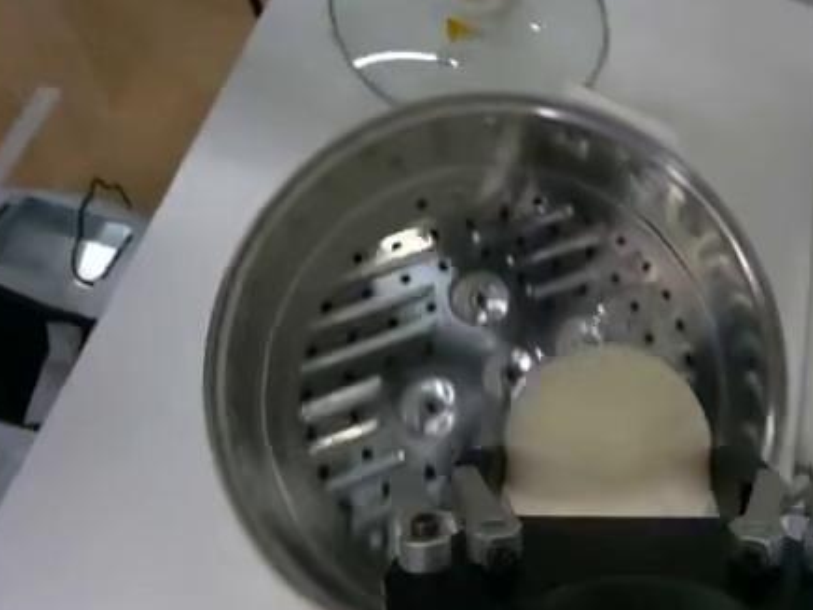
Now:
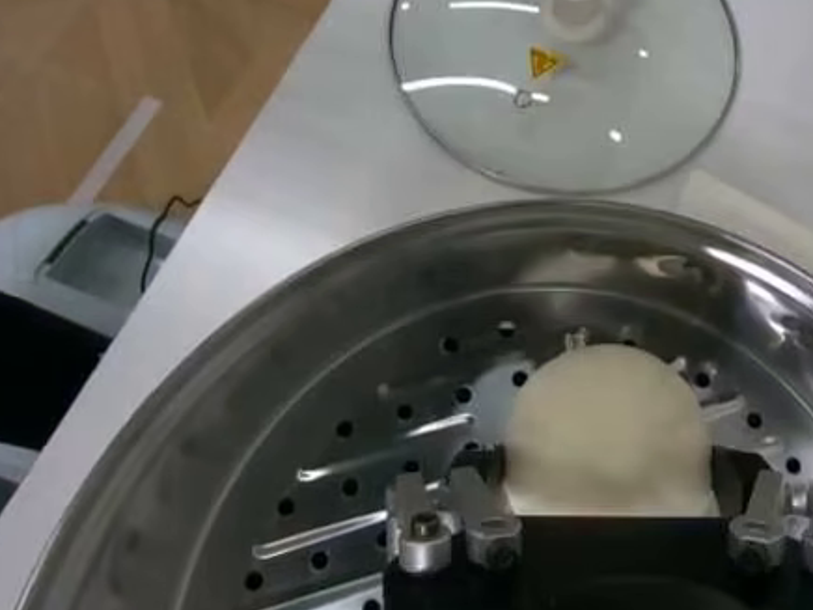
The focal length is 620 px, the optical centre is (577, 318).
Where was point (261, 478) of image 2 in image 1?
[309, 291]
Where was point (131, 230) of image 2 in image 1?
[55, 211]
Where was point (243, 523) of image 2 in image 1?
[300, 318]
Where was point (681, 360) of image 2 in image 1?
[572, 209]
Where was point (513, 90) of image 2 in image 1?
[436, 57]
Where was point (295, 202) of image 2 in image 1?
[269, 144]
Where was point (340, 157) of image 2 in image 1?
[301, 109]
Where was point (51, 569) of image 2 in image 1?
[224, 300]
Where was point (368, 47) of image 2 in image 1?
[313, 22]
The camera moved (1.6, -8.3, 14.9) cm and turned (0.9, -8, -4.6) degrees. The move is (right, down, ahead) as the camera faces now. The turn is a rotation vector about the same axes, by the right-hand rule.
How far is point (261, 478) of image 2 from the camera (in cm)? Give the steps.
Same point in image 1: (309, 291)
Lens distortion: small
Without the rotation = (309, 291) rotated by (-0.9, 8, 4.6) degrees = (409, 285)
Shift in y = 285 - 478 = -193 px
Pixels from centre = 285 - 318 = -33 px
Depth = (focal length * move down - pixels from centre * move ahead) / shift = (620 * (-8.3) - (-33) * 14.9) / (-193) = (-5146 - (-491.7)) / (-193) = -4654.3 / (-193) = 24.1 cm
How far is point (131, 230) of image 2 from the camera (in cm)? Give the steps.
Same point in image 1: (55, 211)
Lens distortion: small
Without the rotation = (55, 211) rotated by (-0.9, 8, 4.6) degrees = (198, 197)
Shift in x = 198 - 131 = 67 px
Pixels from centre = 198 - 577 = -379 px
Depth = (focal length * move right - pixels from centre * move ahead) / shift = (620 * 1.6 - (-379) * 14.9) / 67 = (992 - (-5647.1)) / 67 = 6639.1 / 67 = 99.1 cm
